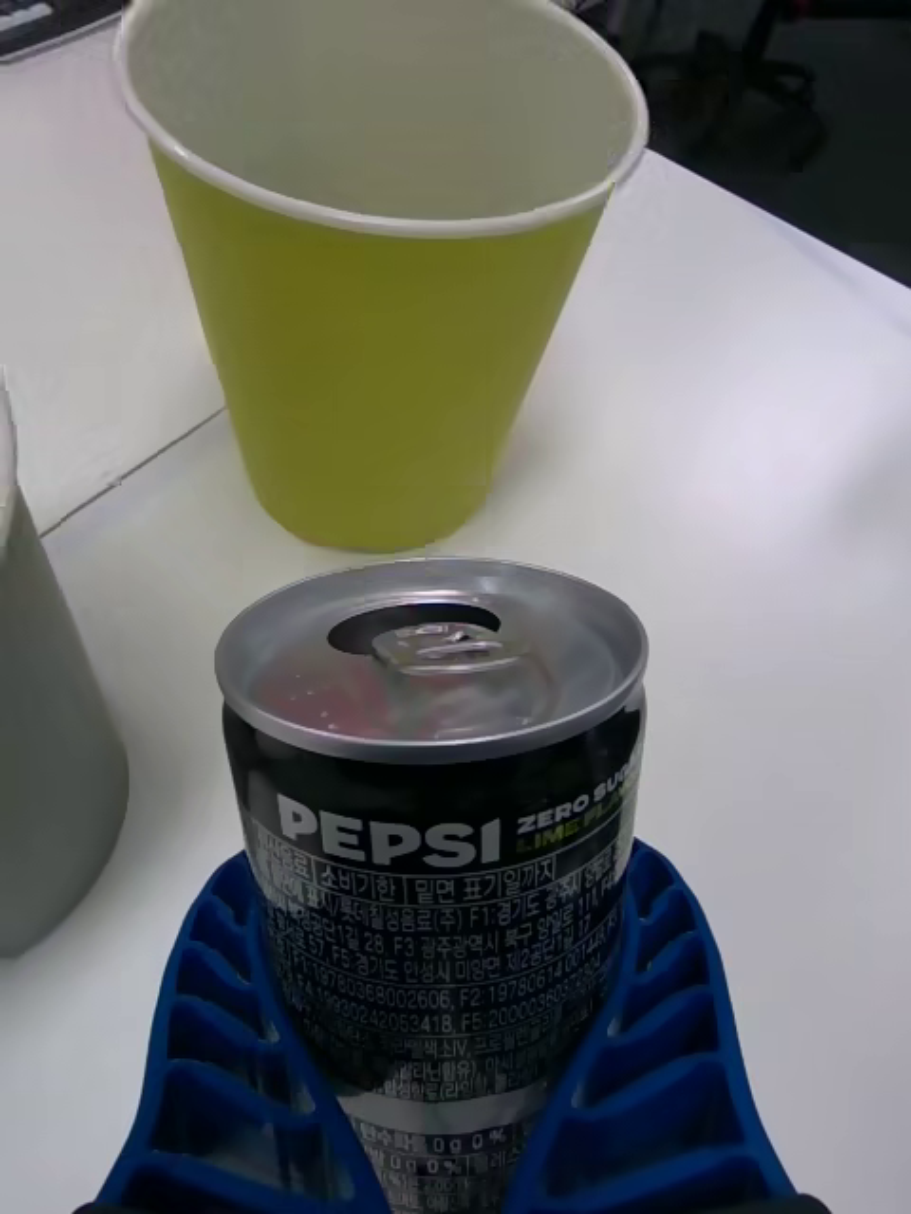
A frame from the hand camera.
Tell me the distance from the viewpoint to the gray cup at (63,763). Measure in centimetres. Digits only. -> 25.6
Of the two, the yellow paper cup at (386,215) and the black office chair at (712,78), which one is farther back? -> black office chair
